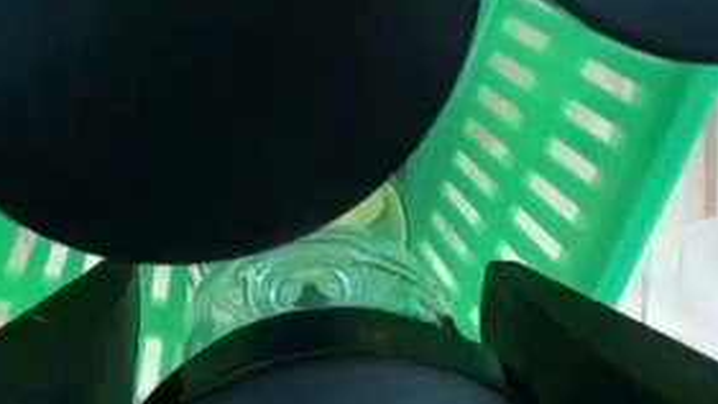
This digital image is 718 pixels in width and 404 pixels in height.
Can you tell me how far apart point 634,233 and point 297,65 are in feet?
0.271

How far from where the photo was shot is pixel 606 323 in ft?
0.299

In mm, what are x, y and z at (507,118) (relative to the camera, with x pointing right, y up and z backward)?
(26, 15, -156)

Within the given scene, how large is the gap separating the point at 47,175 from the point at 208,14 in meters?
0.018

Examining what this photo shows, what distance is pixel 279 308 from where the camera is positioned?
8.1cm

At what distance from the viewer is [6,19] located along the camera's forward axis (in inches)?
2.27

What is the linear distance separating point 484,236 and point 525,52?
0.113ft

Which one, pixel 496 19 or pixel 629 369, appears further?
pixel 496 19

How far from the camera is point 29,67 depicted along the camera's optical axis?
5.9 cm

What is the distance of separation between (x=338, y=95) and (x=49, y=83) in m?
0.022

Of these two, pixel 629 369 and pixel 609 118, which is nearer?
pixel 629 369

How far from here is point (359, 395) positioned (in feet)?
0.236

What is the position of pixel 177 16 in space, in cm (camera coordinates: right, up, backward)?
(-1.3, 1.4, -5.9)

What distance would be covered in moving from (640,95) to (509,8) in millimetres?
37

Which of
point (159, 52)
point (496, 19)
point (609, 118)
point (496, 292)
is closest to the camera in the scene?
point (159, 52)

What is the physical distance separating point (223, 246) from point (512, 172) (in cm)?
9.5

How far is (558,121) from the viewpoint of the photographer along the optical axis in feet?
0.471

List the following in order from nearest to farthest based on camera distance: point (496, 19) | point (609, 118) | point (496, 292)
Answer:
point (496, 292) < point (609, 118) < point (496, 19)

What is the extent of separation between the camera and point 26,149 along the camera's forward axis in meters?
0.061

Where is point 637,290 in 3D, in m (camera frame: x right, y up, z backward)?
(0.063, -0.020, -0.205)

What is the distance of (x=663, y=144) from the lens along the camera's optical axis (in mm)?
124

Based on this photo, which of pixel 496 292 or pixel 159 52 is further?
pixel 496 292

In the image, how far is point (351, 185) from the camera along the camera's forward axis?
67 mm
